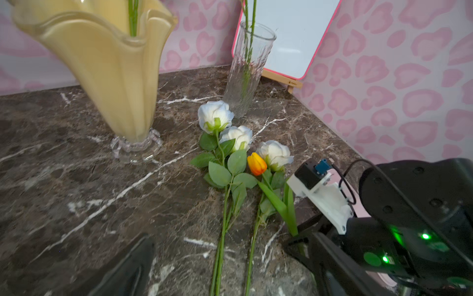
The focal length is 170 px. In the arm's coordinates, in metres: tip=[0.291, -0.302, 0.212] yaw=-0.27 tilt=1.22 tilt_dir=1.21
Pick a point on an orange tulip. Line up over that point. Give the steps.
Orange tulip: at (257, 164)
Spot straight below the gripper: (199, 281)
Gap right in the image ~ 0.090 m
Gap up in the image ~ 0.174 m
Image right, in the arm's axes = (cos(yaw), sin(yaw)) = (cos(-0.27), sin(-0.27)) = (0.964, -0.267)
Image up, in the arm's axes = (-sin(yaw), cos(yaw)) = (0.267, 0.964)
Move = gap right * image right + gap up * image up = 0.090 * (0.964, -0.267) + 0.174 * (0.267, 0.964) = (0.133, 0.144) m
Target = tip + move = (0.291, -0.302) + (0.133, 0.144) = (0.424, -0.158) m
Length of the move = sqrt(0.133**2 + 0.144**2) = 0.196 m
Lined up already (within 0.02 m)? 0.196 >= 0.02, so no
